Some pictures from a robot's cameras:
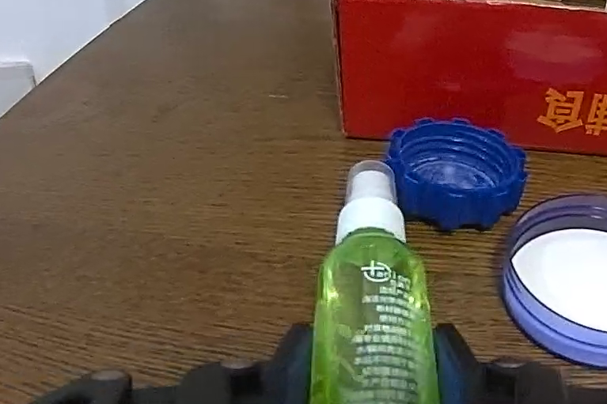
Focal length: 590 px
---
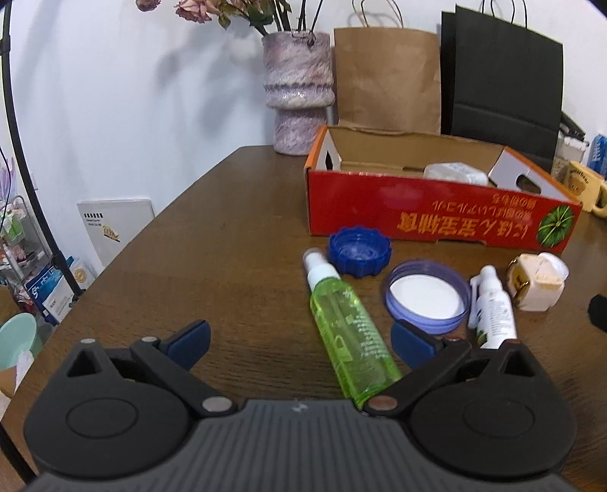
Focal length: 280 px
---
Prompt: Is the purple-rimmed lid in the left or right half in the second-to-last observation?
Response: right

